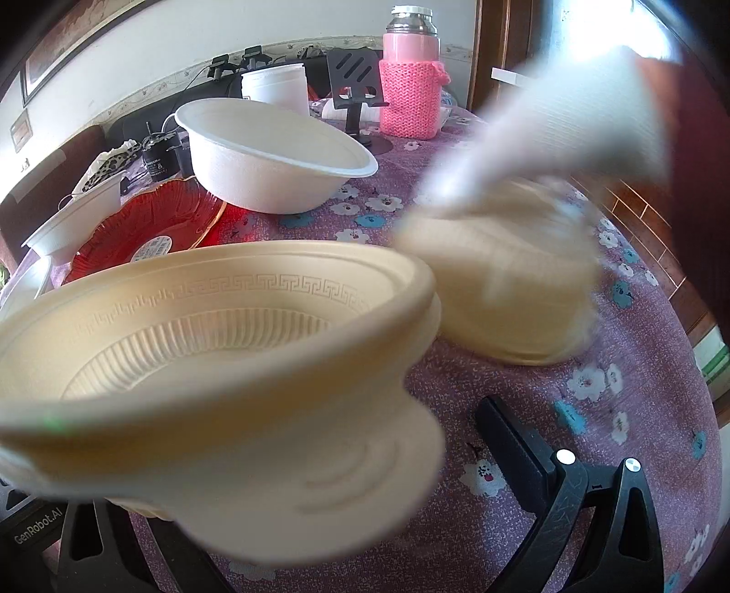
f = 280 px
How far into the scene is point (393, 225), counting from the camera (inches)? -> Around 7.2 inches.
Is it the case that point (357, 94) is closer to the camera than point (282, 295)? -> no
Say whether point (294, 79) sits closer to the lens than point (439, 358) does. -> no
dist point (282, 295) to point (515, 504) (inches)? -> 5.1 inches
